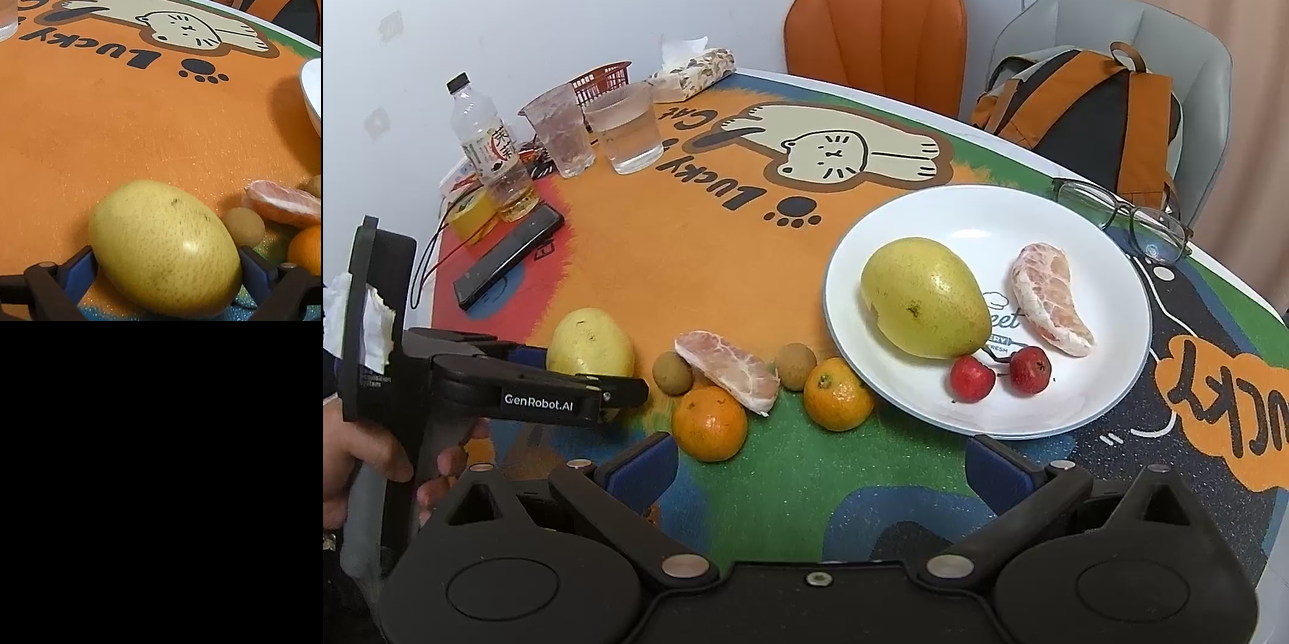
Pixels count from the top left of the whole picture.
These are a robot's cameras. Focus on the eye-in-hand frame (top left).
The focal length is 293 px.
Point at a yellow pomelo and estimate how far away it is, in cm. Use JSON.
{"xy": [166, 247], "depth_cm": 11.2}
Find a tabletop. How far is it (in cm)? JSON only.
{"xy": [93, 123], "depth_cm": 22.9}
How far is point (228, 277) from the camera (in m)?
0.117
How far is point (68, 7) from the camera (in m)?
0.368
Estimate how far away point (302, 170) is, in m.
0.231
